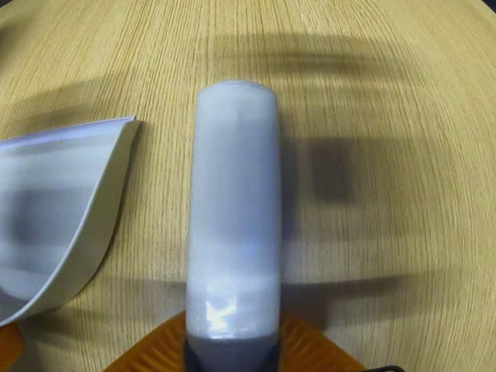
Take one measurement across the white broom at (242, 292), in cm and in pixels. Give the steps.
True size ~ 3.6 cm
Edges: (186, 292), (280, 293)
Apparent size = sqrt((280 - 186)**2 + (293 - 292)**2) = 94 px
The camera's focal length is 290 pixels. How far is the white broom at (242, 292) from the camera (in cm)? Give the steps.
Depth = focal length * true size / apparent size = 290 * 3.6 / 94 = 11.1 cm
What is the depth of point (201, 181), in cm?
11.2
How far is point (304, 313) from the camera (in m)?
0.141
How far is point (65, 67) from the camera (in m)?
0.205
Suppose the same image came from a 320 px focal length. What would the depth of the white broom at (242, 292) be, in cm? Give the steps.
Depth = focal length * true size / apparent size = 320 * 3.6 / 94 = 12.3 cm
